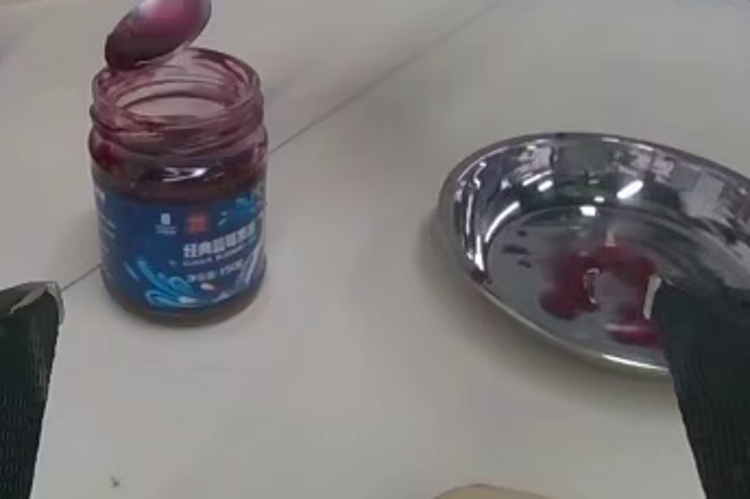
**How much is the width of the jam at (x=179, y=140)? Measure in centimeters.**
roughly 5.3 cm

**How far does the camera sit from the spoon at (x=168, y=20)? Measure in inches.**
roughly 10.6 in

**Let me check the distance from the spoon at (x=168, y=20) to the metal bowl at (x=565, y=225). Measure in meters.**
roughly 0.177 m

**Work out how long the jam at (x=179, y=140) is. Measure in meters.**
roughly 0.089 m

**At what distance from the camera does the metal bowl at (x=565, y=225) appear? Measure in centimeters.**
roughly 34.2 cm

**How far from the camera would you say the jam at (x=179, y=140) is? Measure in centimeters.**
roughly 25.6 cm

